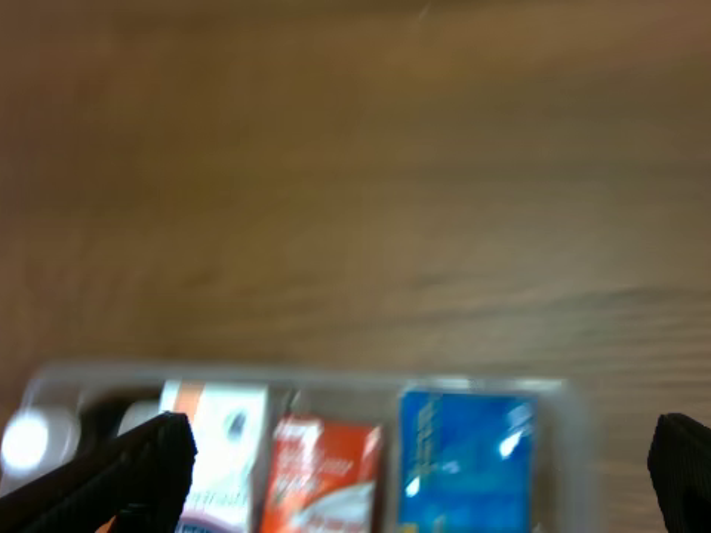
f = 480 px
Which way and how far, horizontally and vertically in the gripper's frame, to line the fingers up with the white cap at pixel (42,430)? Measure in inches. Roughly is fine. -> left 8 inches / down 5 inches
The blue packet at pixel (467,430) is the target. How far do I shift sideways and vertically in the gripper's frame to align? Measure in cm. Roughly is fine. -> right 3 centimetres / down 14 centimetres
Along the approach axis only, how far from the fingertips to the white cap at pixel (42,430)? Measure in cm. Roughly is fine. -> 12 centimetres
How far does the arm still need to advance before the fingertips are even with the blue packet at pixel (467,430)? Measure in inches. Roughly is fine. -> 6 inches
